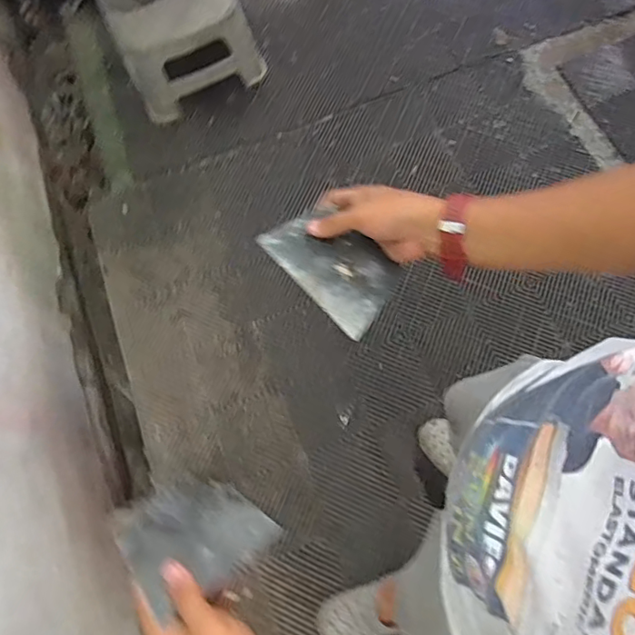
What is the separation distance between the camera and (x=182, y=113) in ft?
5.79

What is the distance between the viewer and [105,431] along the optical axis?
165.0 centimetres

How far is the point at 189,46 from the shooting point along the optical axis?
1567 mm

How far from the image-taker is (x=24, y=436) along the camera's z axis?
118.6 cm

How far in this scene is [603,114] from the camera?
1735 mm

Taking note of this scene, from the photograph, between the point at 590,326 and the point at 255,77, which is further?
the point at 255,77

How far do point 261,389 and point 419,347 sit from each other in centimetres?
47.3

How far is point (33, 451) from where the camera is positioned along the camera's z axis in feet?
3.92

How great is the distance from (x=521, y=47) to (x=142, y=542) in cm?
199.5

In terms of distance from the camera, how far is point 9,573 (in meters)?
1.04

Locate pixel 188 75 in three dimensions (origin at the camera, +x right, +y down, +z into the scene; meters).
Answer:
(-0.422, -0.797, 1.672)

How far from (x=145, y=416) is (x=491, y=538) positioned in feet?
4.28

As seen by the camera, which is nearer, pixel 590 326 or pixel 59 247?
pixel 590 326

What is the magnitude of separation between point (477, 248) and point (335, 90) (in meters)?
1.52

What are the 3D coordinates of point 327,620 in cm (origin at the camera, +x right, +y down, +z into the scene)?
(2.6, 70.6, 134.7)

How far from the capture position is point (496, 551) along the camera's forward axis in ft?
1.33

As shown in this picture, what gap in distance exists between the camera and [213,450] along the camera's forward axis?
1.52 metres

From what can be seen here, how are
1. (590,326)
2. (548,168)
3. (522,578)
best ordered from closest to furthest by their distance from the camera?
(522,578)
(590,326)
(548,168)

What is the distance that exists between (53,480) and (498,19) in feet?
6.60

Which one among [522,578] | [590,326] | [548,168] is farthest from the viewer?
[548,168]

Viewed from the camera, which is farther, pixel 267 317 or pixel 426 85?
pixel 426 85

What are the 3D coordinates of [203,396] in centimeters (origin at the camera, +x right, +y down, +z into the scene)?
(-32.2, 21.4, 156.2)

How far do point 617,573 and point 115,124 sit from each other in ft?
6.58
